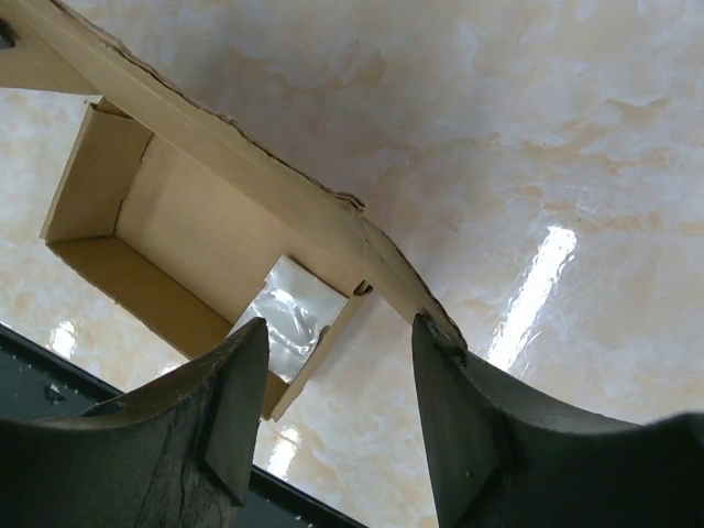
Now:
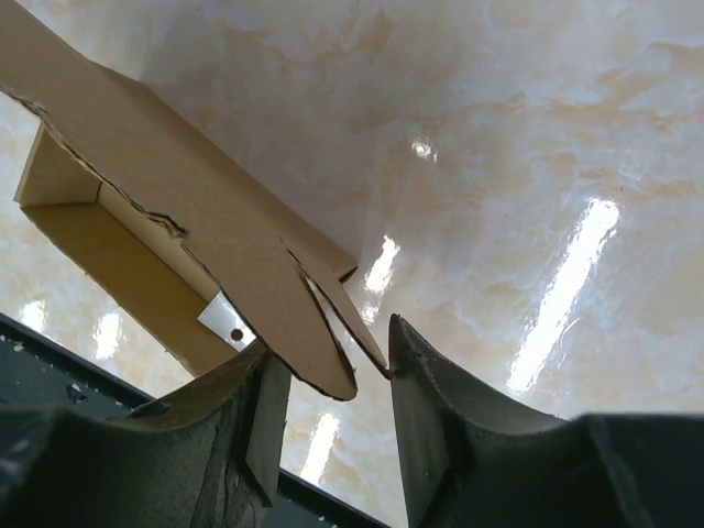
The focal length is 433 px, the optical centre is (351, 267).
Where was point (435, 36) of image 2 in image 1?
[424, 78]
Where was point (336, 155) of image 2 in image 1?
[330, 176]
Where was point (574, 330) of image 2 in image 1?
[537, 342]
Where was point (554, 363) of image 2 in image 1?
[519, 371]
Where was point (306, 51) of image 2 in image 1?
[307, 80]
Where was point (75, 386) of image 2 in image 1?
[53, 387]
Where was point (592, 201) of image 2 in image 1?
[554, 229]
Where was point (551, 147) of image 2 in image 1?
[521, 181]
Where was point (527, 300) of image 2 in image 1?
[496, 314]
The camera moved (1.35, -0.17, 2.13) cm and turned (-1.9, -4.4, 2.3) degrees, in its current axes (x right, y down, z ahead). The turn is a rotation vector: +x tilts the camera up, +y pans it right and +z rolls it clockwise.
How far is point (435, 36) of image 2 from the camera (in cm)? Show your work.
Same point in image 1: (424, 78)
Lens distortion: small
With the camera's turn undone = (424, 78) rotated by (1.9, 4.4, -2.3) degrees = (452, 54)
Shift in y = 54 - 36 = 18 px
Pixels from centre = 54 - 267 = -213 px
Depth = (focal length * move down - pixels from centre * move ahead) / shift = (433 * (-0.17) - (-213) * 2.13) / 18 = (-73.61 - (-453.69)) / 18 = 380.08 / 18 = 21.1 cm
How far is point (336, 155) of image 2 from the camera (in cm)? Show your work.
Same point in image 1: (330, 176)
Lens distortion: small
With the camera's turn undone = (330, 176) rotated by (1.9, 4.4, -2.3) degrees = (359, 161)
Shift in x = 359 - 336 = 23 px
Pixels from centre = 359 - 351 = 8 px
Depth = (focal length * move right - pixels from centre * move ahead) / shift = (433 * 1.35 - 8 * 2.13) / 23 = (584.55 - 17.04) / 23 = 567.51 / 23 = 24.7 cm
